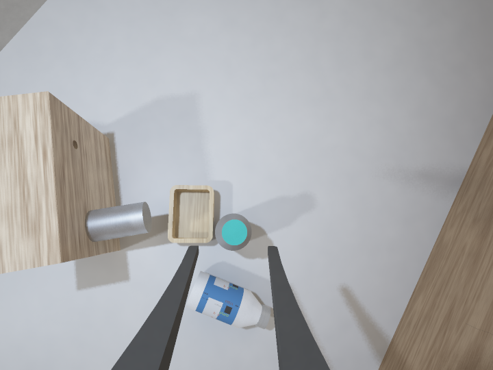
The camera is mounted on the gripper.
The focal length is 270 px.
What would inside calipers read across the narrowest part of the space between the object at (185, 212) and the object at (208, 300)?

40 millimetres

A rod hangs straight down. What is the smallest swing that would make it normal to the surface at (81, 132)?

90°

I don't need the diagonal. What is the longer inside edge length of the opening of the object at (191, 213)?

73 millimetres

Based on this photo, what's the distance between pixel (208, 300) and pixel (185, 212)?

136 millimetres

